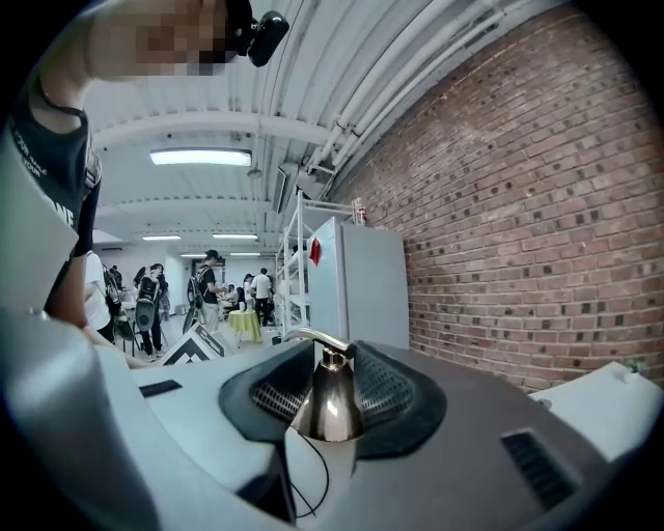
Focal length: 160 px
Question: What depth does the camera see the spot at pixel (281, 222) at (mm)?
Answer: 4037

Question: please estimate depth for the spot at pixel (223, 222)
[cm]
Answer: 356

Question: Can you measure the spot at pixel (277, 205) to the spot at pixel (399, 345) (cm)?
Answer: 285

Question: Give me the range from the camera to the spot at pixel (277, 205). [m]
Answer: 2.73

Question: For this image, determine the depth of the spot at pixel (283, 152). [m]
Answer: 1.84

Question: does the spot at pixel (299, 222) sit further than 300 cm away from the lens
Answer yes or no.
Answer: no

